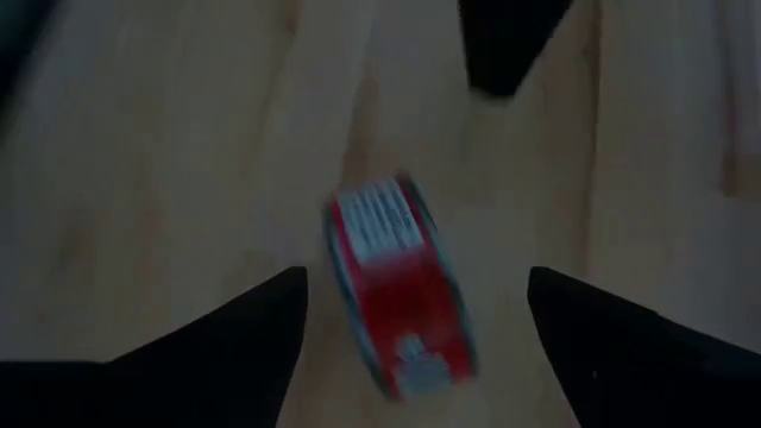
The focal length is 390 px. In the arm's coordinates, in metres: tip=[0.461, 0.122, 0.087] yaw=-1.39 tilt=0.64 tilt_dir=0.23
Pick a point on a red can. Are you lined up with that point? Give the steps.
Red can: at (408, 315)
Spot straight below the gripper: (418, 283)
Gap right in the picture: about -0.004 m
Gap up in the picture: about -0.009 m
Picture right, in the arm's axes = (cos(yaw), sin(yaw)) = (cos(-1.39), sin(-1.39)) = (0.180, -0.984)
Picture up, in the arm's axes = (-sin(yaw), cos(yaw)) = (0.984, 0.180)
Move = gap right * picture right + gap up * picture up = -0.004 * (0.180, -0.984) + (-0.009) * (0.984, 0.180) = (-0.010, 0.002) m
Goal = tip + move = (0.461, 0.122) + (-0.010, 0.002) = (0.451, 0.124) m
Length of the move = sqrt((-0.010)^2 + 0.002^2) = 0.010 m
Lined up (within 0.02 m)? 0.010 < 0.02, so yes
